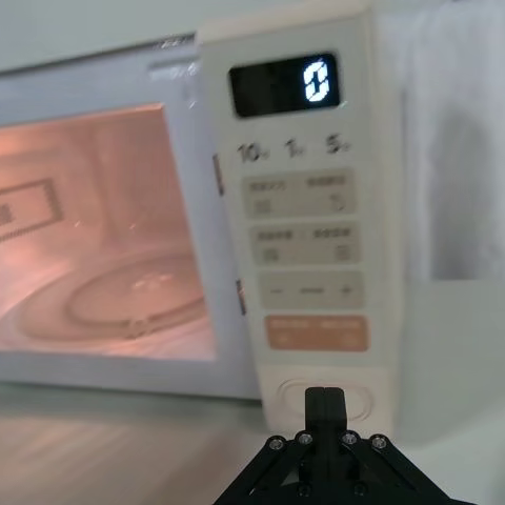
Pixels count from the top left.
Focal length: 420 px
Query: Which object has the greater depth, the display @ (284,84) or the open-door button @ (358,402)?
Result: the open-door button
